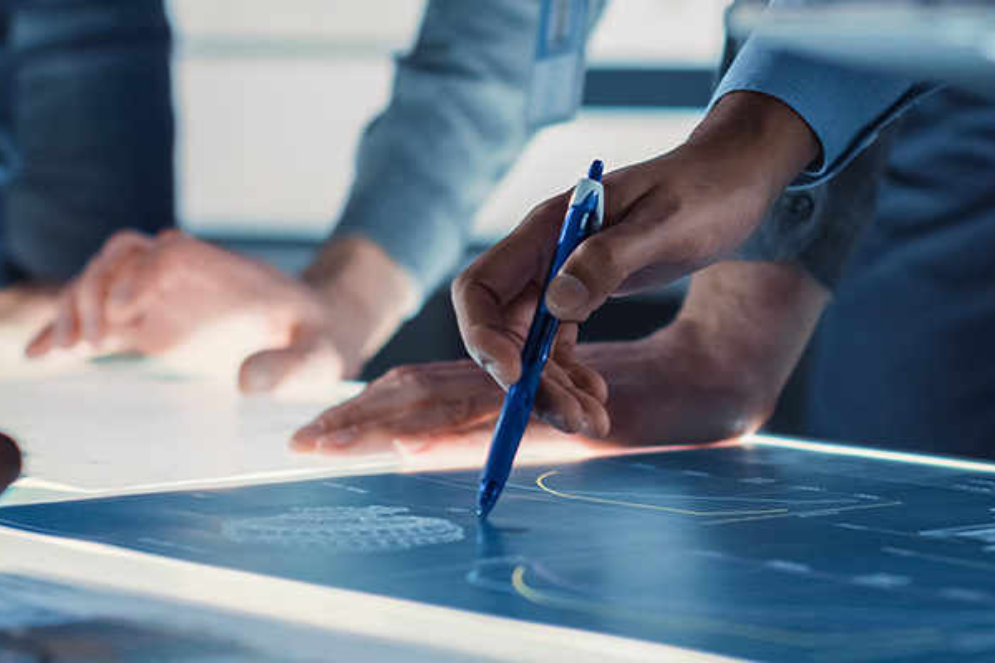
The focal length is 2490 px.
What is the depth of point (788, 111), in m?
1.111
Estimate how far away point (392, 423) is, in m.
1.085
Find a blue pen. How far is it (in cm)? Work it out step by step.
Location: (538, 338)
Endpoints: (481, 516), (597, 163)
Span in the image = sqrt((597 - 481)^2 + (516 - 163)^2) = 372 px
Physical span ≈ 14.0 cm
Distance from the camera = focal length * physical span / span in the image = 2490 * 14.0 / 372 = 93.7 cm
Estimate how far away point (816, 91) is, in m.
1.110
